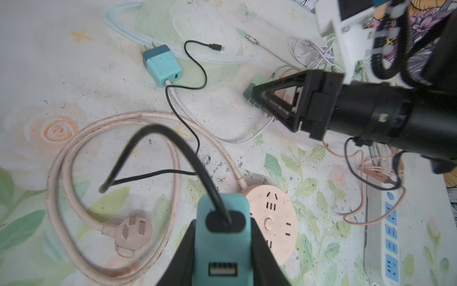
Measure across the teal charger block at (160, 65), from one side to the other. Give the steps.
Actual size ≈ 4.4 cm
Edge pixels: (149, 73), (174, 57)
Apparent size = √((174 − 149)² + (73 − 57)²) = 30 px
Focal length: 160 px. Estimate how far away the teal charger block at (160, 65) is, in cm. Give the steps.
Depth = focal length × actual size ÷ apparent size = 160 × 4.4 ÷ 30 = 23.5 cm
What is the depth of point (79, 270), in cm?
16.8
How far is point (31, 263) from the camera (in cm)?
16.0
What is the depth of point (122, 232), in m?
0.172
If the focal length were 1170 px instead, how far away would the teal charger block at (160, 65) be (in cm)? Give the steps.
Depth = focal length × actual size ÷ apparent size = 1170 × 4.4 ÷ 30 = 171.6 cm
